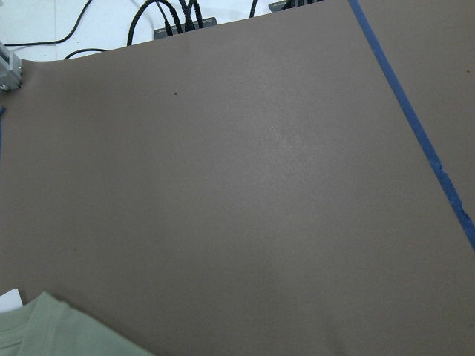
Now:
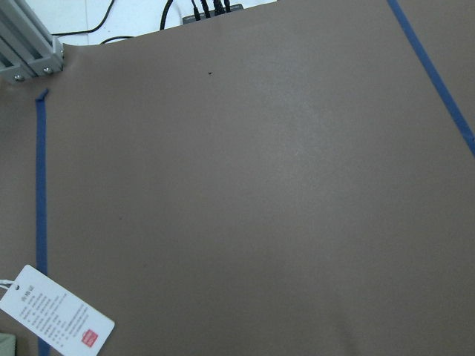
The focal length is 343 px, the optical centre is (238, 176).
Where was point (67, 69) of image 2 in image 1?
[26, 86]
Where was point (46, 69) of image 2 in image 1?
[2, 86]
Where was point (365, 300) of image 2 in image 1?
[329, 337]
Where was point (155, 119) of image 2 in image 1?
[117, 140]
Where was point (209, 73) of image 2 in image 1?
[175, 93]
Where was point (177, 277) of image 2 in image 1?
[133, 313]
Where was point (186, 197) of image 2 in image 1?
[146, 226]
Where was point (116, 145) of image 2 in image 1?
[74, 169]
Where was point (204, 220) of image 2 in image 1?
[164, 251]
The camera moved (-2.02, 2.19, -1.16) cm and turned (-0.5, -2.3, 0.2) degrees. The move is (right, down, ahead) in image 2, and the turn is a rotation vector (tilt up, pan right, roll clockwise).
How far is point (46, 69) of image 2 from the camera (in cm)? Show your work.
Same point in image 1: (2, 86)
Lens distortion: small
Corrected for the turn = (2, 86) rotated by (0.5, 2.3, -0.2) degrees = (21, 86)
Shift in x = 21 − 46 = -25 px
Pixels from centre = 21 − 238 = -217 px
Depth = (focal length × move right − pixels from centre × move ahead) / shift = (343 × (-2.02) − (-217) × (-1.16)) / (-25) = (-692.86 − 251.72) / (-25) = -944.58 / (-25) = 37.8 cm
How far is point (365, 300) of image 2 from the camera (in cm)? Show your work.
Same point in image 1: (329, 337)
Lens distortion: small
Corrected for the turn = (329, 337) rotated by (0.5, 2.3, -0.2) degrees = (344, 335)
Shift in y = 335 − 300 = 35 px
Pixels from centre = 335 − 176 = 159 px
Depth = (focal length × move down − pixels from centre × move ahead) / shift = (343 × 2.19 − 159 × (-1.16)) / 35 = (751.17 − (-184.44)) / 35 = 935.61 / 35 = 26.7 cm
